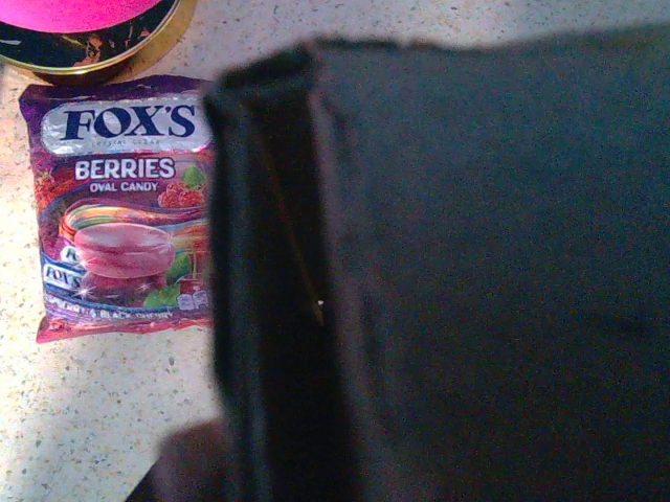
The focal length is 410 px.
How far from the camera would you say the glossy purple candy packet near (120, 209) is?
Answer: The glossy purple candy packet near (120, 209) sits about 22.3 centimeters away.
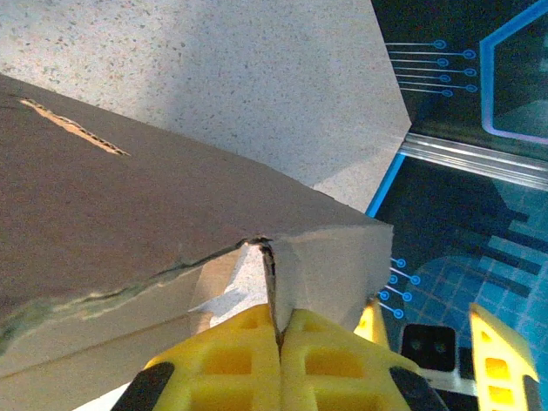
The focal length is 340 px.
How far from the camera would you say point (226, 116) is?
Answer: Point (226, 116) sits about 36.1 centimeters away.
